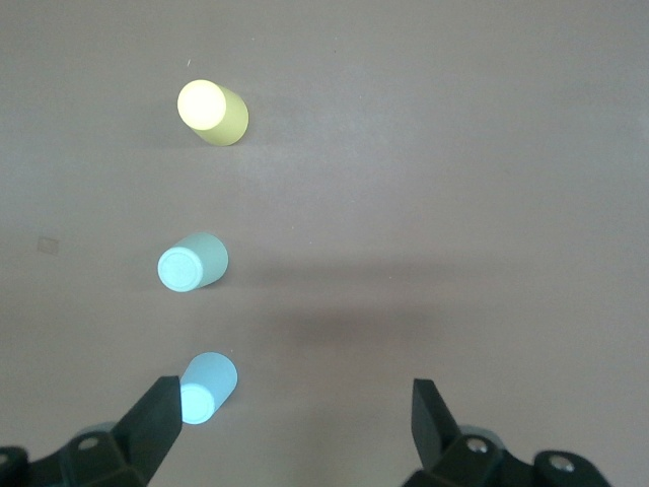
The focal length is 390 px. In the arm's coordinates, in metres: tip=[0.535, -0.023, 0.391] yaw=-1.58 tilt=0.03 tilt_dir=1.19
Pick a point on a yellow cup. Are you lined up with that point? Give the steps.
Yellow cup: at (215, 112)
Where the gripper would land: (323, 257)
Gap right in the image ≈ -0.119 m
Gap up in the image ≈ 0.182 m
Image right, in the arm's axes = (cos(yaw), sin(yaw)) = (cos(-1.58), sin(-1.58)) = (-0.009, -1.000)
Image up, in the arm's axes = (-sin(yaw), cos(yaw)) = (1.000, -0.009)
Move = gap right * image right + gap up * image up = -0.119 * (-0.009, -1.000) + 0.182 * (1.000, -0.009) = (0.183, 0.117) m
Goal = tip + move = (0.535, -0.023) + (0.183, 0.117) = (0.718, 0.094) m
Distance to move = sqrt(0.183^2 + 0.117^2) = 0.217 m
Lined up (within 0.02 m)? 0.217 >= 0.02, so no
